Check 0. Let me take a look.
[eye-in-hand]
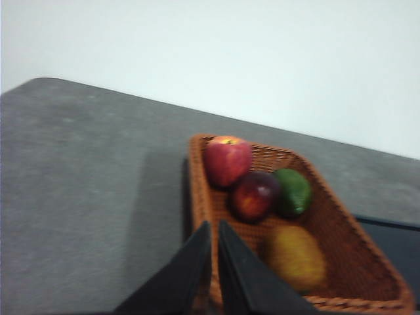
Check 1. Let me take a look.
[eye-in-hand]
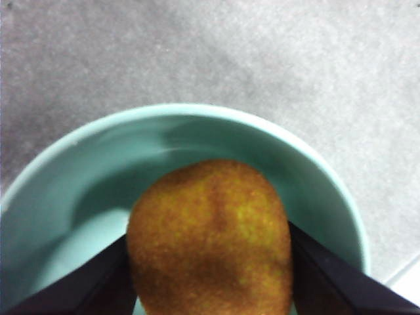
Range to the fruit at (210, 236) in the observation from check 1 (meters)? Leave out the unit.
0.079

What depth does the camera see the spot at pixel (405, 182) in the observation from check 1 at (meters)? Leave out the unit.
0.158

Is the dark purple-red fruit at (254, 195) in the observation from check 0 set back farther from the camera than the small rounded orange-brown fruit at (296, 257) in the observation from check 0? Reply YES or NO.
YES

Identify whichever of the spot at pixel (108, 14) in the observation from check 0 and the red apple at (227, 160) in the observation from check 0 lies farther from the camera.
spot at pixel (108, 14) in the observation from check 0

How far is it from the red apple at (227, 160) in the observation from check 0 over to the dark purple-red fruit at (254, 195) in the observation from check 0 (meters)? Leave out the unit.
0.065

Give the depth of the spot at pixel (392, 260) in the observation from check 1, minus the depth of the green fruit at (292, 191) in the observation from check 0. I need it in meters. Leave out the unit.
-0.218

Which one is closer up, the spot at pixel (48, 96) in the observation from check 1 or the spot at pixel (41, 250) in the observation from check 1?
spot at pixel (41, 250) in the observation from check 1

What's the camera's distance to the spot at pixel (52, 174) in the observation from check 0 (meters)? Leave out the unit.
0.371

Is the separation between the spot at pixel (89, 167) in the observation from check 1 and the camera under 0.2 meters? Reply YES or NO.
YES

